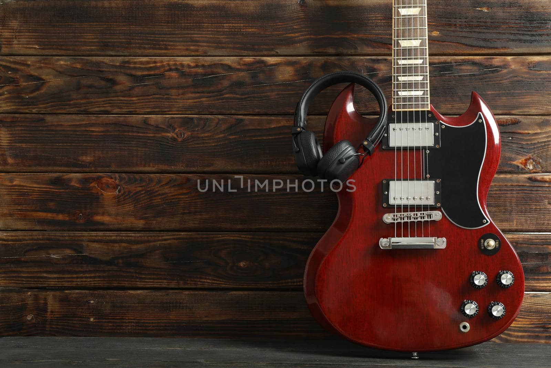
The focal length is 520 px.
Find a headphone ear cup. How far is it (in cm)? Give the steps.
Pixel: (308, 153)
Endpoints: (307, 130), (310, 175)
Apparent size = sqrt((310 - 307)^2 + (175 - 130)^2) = 45 px
True size: about 6.7 cm
Distance from the camera = focal length * true size / apparent size = 520 * 6.7 / 45 = 77.4 cm
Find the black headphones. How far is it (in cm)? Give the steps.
Pixel: (341, 150)
Endpoints: (314, 175), (359, 72)
Apparent size = sqrt((359 - 314)^2 + (175 - 72)^2) = 112 px
True size: about 17.0 cm
Distance from the camera = focal length * true size / apparent size = 520 * 17.0 / 112 = 78.9 cm
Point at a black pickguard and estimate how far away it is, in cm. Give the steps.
Pixel: (460, 172)
Endpoints: (459, 127), (461, 226)
Apparent size = sqrt((461 - 459)^2 + (226 - 127)^2) = 99 px
True size: about 15.4 cm
Distance from the camera = focal length * true size / apparent size = 520 * 15.4 / 99 = 80.9 cm
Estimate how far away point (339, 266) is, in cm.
80.2
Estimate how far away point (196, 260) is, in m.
0.95
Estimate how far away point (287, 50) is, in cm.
96.5
